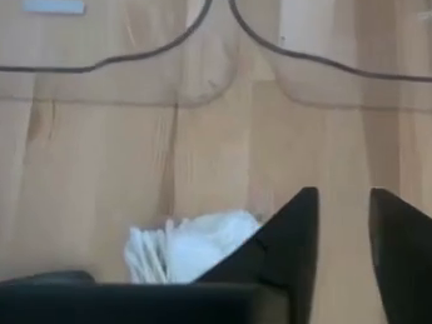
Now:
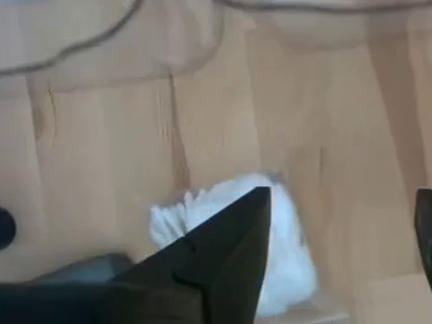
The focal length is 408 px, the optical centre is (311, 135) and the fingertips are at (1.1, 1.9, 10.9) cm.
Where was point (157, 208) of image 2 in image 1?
[137, 229]
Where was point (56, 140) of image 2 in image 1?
[50, 145]
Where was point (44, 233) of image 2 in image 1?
[7, 239]
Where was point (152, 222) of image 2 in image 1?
[129, 243]
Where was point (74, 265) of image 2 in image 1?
[36, 277]
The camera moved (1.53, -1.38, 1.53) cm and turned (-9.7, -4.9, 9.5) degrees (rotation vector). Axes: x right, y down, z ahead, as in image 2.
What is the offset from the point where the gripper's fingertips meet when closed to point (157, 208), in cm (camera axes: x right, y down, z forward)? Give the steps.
In image 1: (137, 229)
Lens distortion: small
Without the rotation = (137, 229) rotated by (9.7, 4.9, -9.5) degrees = (192, 180)
Shift in x = 192 - 157 = 35 px
Pixels from centre = 192 - 311 = -119 px
Depth = (focal length × move right - pixels from centre × move ahead) / shift = (408 × 1.53 - (-119) × 1.53) / 35 = (624.24 - (-182.07)) / 35 = 806.31 / 35 = 23.0 cm
Right of the camera = (x - centre x) × depth / focal length = (157 - 311) × 23.0 / 408 = -8.7 cm
Down from the camera = (y - centre y) × depth / focal length = (208 - 135) × 23.0 / 408 = 4.1 cm
From the fingertips = (right, down, depth) - fingertips = (-8.7, 4.1, 23.0) - (1.1, 1.9, 10.9) = (-9.8, 2.2, 12.1) cm
Would the fingertips close on that exact spot? no
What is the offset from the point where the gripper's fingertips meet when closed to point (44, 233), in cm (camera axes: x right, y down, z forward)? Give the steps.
In image 1: (7, 239)
Lens distortion: small
Without the rotation = (7, 239) rotated by (9.7, 4.9, -9.5) degrees = (81, 206)
Shift in x = 81 - 44 = 37 px
Pixels from centre = 81 - 311 = -230 px
Depth = (focal length × move right - pixels from centre × move ahead) / shift = (408 × 1.53 - (-230) × 1.53) / 37 = (624.24 - (-351.9)) / 37 = 976.14 / 37 = 26.4 cm
Right of the camera ≈ -17.5 cm
Down from the camera ≈ 6.4 cm
From the fingertips = (right, down, depth) - fingertips = (-17.5, 6.4, 26.4) - (1.1, 1.9, 10.9) = (-18.6, 4.5, 15.5) cm
Would the fingertips close on that exact spot? no
